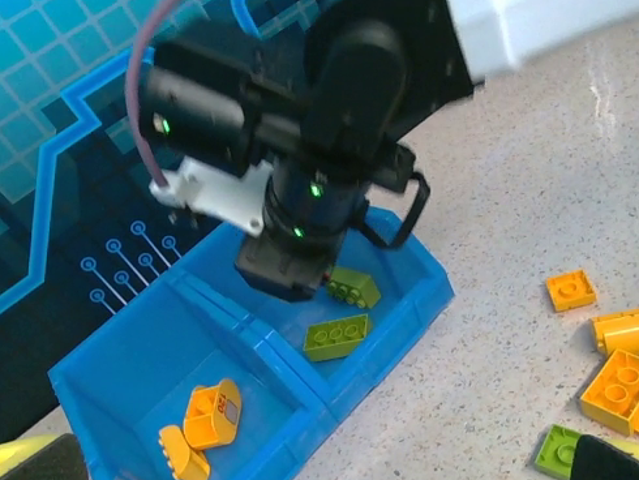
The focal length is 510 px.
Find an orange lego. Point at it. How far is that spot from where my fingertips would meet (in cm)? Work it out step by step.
Where the fingertips would meet: pixel (327, 463), depth ≈ 9.3 cm
Orange lego: pixel (571, 290), depth ≈ 42.1 cm
Forward = object depth − fingertip depth = 42.1 − 9.3 = 32.8 cm
Right of the fingertips ≈ 20.8 cm
Down from the fingertips ≈ -2.3 cm
Straight-line distance = √(forward² + right² + down²) = √(32.8² + 20.8² + (-2.3)²) = 38.9 cm
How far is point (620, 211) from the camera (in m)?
0.47
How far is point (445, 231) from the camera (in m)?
0.56
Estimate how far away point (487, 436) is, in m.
0.37
